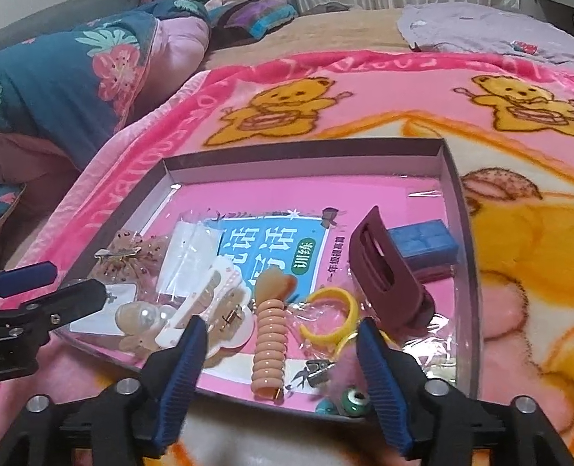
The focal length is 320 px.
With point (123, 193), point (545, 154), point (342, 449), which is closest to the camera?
point (342, 449)

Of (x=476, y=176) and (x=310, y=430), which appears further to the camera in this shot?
(x=476, y=176)

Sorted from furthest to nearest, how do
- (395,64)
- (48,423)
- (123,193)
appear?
1. (395,64)
2. (123,193)
3. (48,423)

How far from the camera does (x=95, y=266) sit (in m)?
0.26

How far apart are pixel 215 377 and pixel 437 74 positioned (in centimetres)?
53.0

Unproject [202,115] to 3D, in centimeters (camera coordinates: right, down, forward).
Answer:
(-14.6, -20.5, 52.2)

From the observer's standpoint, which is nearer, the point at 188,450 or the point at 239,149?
the point at 188,450

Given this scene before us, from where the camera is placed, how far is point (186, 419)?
0.16 metres

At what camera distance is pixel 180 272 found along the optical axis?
0.746ft

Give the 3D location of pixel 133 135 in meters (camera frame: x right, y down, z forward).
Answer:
(-0.264, -0.171, 0.495)

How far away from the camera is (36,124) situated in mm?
370

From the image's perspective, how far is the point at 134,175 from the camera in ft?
1.40

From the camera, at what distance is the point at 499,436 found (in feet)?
0.18

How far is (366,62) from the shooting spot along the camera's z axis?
53.6cm

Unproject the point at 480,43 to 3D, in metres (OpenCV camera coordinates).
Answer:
(0.428, -0.424, 0.523)

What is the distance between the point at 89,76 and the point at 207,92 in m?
0.23

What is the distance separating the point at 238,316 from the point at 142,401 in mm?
123

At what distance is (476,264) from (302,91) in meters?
0.42

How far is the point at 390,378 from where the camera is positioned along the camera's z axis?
81 millimetres

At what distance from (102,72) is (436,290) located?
0.58 m

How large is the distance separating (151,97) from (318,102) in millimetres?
405

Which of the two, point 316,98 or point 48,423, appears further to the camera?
point 316,98

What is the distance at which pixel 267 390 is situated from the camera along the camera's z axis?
0.16 m
